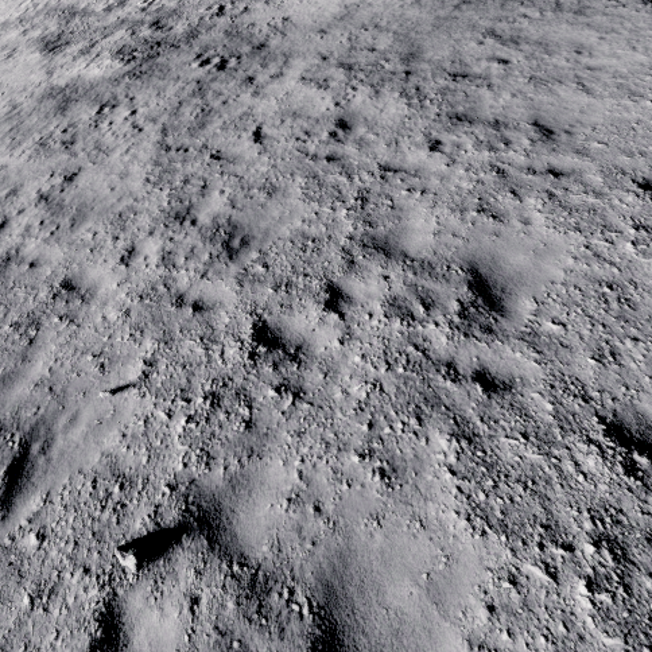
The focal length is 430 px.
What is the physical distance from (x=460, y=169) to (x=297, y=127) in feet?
14.2

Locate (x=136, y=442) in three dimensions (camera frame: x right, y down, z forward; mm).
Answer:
(-2084, 1304, 5000)

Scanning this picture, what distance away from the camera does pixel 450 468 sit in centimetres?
389

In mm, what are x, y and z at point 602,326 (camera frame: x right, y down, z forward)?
(3031, 9, 4460)

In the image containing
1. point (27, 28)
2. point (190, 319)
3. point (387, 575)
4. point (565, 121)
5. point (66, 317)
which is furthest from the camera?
point (27, 28)

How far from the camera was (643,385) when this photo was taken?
12.8ft

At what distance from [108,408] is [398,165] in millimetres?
5991

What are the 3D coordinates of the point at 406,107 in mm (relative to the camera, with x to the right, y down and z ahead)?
(1776, -4745, 9266)

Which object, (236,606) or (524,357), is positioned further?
(524,357)

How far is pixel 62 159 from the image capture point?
463 inches

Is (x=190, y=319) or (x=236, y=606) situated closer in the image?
(x=236, y=606)

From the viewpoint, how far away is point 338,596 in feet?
11.3

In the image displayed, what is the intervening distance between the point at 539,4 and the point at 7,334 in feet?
50.1

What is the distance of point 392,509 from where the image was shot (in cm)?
378

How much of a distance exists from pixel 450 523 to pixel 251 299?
3920 millimetres

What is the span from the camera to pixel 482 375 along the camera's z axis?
444 centimetres

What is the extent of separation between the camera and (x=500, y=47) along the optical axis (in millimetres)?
10384

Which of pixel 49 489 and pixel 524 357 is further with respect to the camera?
pixel 49 489

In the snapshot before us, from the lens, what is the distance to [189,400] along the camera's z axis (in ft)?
17.1

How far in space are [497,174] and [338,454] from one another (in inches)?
207

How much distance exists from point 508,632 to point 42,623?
12.8 feet

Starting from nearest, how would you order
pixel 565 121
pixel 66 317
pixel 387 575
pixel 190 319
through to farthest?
pixel 387 575 → pixel 190 319 → pixel 66 317 → pixel 565 121

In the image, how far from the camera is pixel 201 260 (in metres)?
7.13
